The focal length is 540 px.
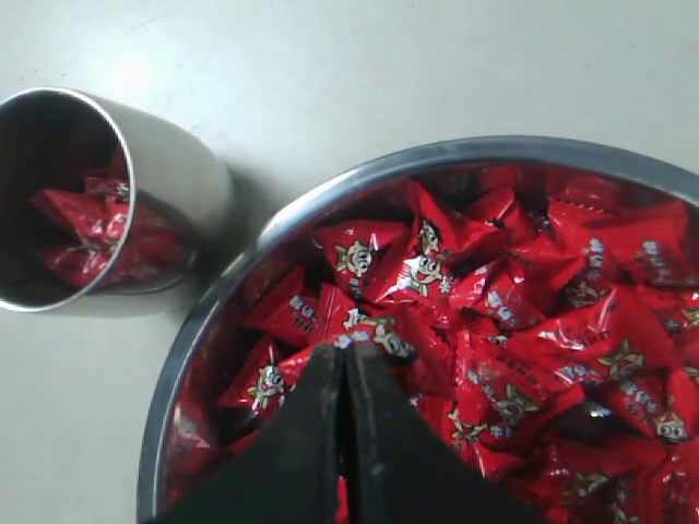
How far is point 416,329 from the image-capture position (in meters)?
0.191

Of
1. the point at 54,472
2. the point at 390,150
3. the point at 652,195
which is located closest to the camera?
the point at 652,195

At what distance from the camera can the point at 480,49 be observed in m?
0.204

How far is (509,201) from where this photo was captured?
0.582ft

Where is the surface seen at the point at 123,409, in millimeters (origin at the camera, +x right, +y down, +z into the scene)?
(-95, 73, 230)

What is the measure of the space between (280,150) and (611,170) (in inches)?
4.86

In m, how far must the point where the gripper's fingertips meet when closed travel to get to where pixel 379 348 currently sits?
0.067

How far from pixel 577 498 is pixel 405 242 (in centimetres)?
9.5

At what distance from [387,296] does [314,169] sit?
0.200 feet

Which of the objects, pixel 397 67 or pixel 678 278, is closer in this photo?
pixel 678 278

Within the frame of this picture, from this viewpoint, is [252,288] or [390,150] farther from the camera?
[390,150]

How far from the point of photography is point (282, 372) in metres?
0.195

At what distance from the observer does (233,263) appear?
0.183 metres

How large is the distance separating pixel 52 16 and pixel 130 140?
0.150 metres

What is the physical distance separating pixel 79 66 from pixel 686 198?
248mm

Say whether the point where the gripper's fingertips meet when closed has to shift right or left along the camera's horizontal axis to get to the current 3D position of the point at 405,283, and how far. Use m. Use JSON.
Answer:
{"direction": "right", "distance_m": 0.021}

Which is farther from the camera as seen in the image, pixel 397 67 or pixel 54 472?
pixel 54 472

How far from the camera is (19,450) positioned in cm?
24.2

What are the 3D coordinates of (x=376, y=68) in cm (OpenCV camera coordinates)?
(1.1, -6.7, 21.3)

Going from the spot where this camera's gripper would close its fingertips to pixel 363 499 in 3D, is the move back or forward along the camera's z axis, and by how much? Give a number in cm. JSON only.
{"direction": "back", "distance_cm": 5.7}

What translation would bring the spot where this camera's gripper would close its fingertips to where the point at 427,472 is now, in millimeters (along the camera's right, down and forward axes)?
(11, -2, -50)

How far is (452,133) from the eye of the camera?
20.4cm

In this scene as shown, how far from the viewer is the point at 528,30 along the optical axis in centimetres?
20.0

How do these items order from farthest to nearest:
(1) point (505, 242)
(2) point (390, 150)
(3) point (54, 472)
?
1. (3) point (54, 472)
2. (2) point (390, 150)
3. (1) point (505, 242)

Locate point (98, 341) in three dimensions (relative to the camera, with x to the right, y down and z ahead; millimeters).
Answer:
(-108, 45, 236)

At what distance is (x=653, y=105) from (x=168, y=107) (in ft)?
0.624

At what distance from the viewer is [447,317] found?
0.186 metres
